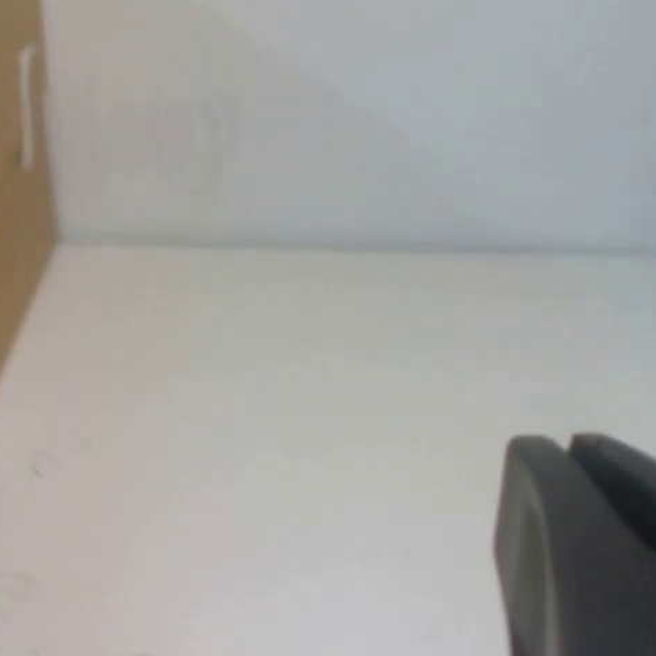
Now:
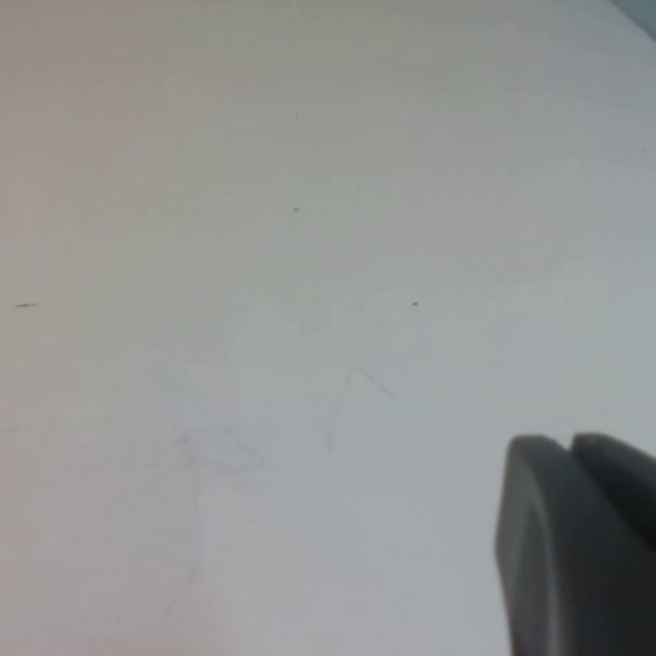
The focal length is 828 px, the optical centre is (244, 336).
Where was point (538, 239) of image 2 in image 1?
out of view
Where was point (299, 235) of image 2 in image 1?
[424, 597]
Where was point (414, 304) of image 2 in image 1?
out of view
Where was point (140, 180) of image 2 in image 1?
[271, 506]
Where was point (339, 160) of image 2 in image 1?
[461, 498]
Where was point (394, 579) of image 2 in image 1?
out of view
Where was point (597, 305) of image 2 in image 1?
out of view
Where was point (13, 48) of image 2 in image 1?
[156, 327]
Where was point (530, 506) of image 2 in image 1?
on the gripper
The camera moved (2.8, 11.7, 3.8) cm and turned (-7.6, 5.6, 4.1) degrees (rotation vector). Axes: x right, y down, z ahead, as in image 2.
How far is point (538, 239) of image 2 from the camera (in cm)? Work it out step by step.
Same point in image 1: out of view, so can't triangulate
Estimated depth ~ 39.1 cm
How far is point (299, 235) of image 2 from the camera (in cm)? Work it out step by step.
Same point in image 1: (424, 597)
Lens distortion: small
With the camera's turn undone = (424, 597) rotated by (7.6, -5.6, -4.1) degrees = (350, 467)
Shift in y = 467 - 235 = 232 px
Pixels from centre = 467 - 336 = 131 px
Depth = (focal length * move down - pixels from centre * move ahead) / shift = (828 * 11.7 - 131 * 3.8) / 232 = (9687.6 - 497.8) / 232 = 9189.8 / 232 = 39.6 cm
